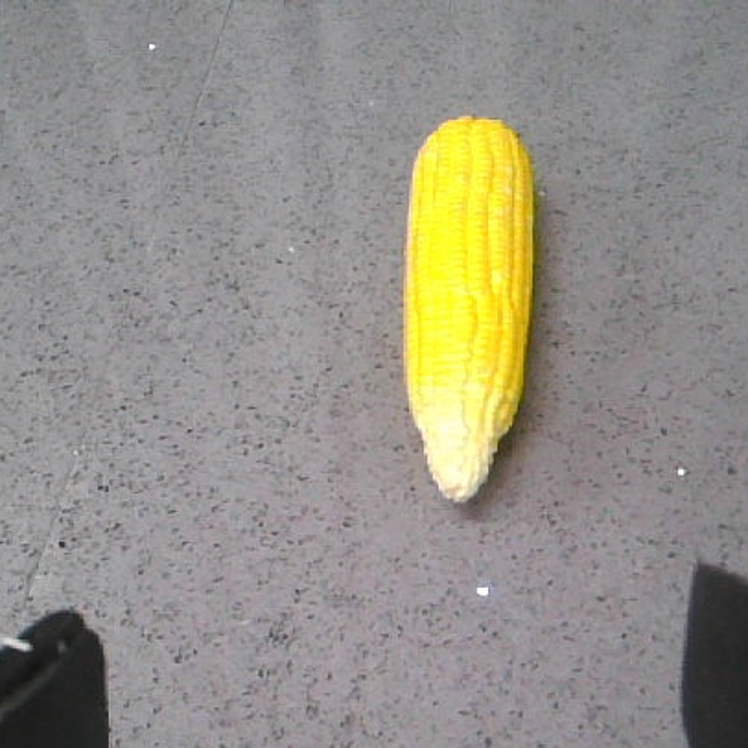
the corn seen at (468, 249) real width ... 4.6 cm
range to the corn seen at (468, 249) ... 33.3 cm
